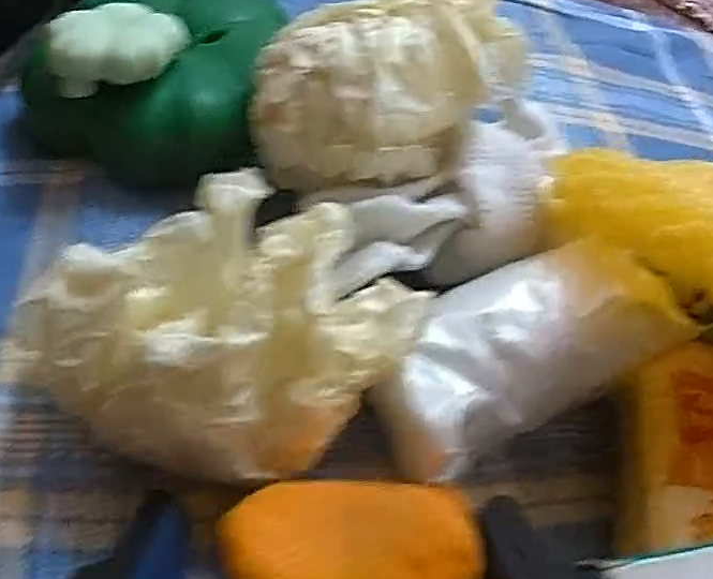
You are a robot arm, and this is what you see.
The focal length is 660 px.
1. what is distance of the white plastic bag at (493, 370) to the camera
In centimetres, please. Use a full sentence.
The camera sees the white plastic bag at (493, 370) at a depth of 12.6 centimeters.
2. What distance is the green toy at (150, 91) from the camera at? In centimetres, please. Use a full sentence.
From the viewpoint of this photo, the green toy at (150, 91) is 16.1 centimeters away.
3. Is the spot at pixel (416, 173) nearer to the point the photo was taken from than the orange wad at (354, 574)? Reply YES or NO.
NO
4. Which of the spot at pixel (101, 401) and the spot at pixel (676, 465) is at the front, depth-wise? Use a full sentence.
Looking at the spot at pixel (101, 401) and the spot at pixel (676, 465), what sits nearer the lens is the spot at pixel (101, 401).
5. Check whether the distance from the camera to the spot at pixel (552, 473) is below 6.2 centimeters. Reply YES or NO.
NO
6. How big is the depth gap between the spot at pixel (653, 86) and the spot at pixel (653, 372)? In centimetres, please. Use a full sentence.
Seen from the camera, the spot at pixel (653, 86) lies further off than the spot at pixel (653, 372) by about 13.5 centimeters.
7. How far from the white plastic bag at (493, 370) is the green toy at (150, 91)? In centimetres, please. Use a full sentence.
Measured point to point, the green toy at (150, 91) and the white plastic bag at (493, 370) are 11.1 centimeters apart.
